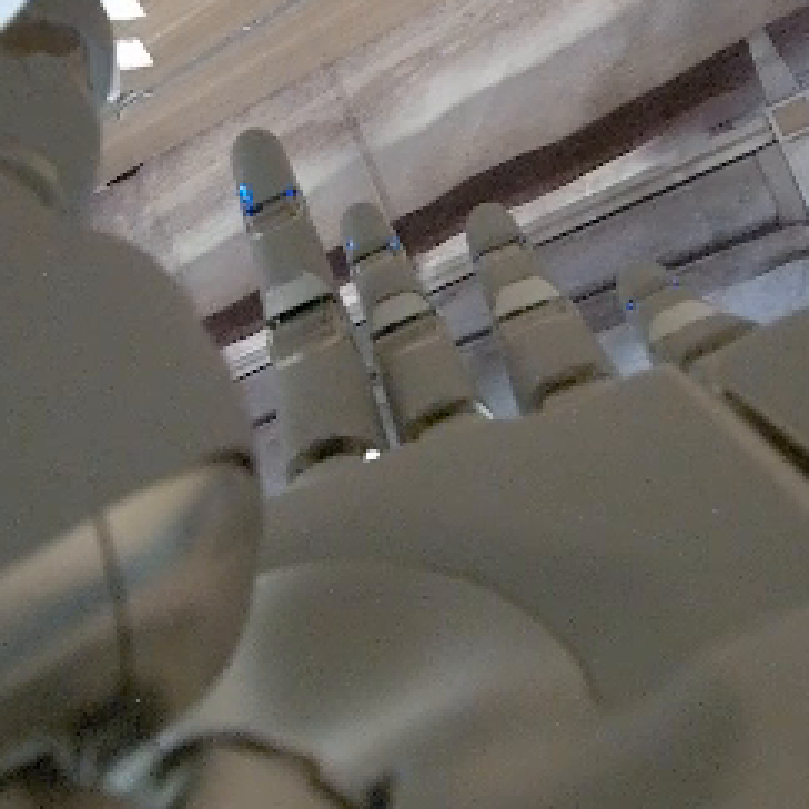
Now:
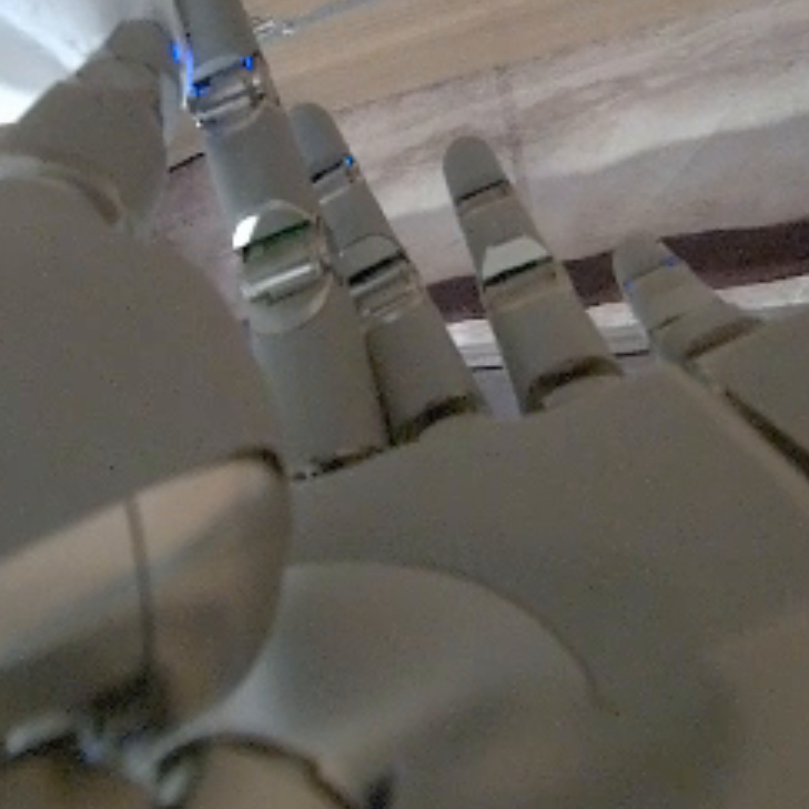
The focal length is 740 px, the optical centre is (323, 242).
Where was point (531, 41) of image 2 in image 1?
[344, 40]
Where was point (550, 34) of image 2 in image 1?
[359, 32]
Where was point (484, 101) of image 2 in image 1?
[320, 96]
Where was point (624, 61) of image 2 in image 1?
[422, 37]
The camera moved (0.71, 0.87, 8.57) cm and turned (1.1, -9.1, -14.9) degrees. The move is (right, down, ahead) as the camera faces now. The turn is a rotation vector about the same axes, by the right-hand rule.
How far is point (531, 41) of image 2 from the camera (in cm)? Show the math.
In image 1: (344, 40)
Lens distortion: small, but non-square pixels can throw off triangulation
Depth ≈ 50.0 cm
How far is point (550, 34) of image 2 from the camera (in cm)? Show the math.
In image 1: (359, 32)
Lens distortion: small, but non-square pixels can throw off triangulation
Depth ≈ 48.8 cm
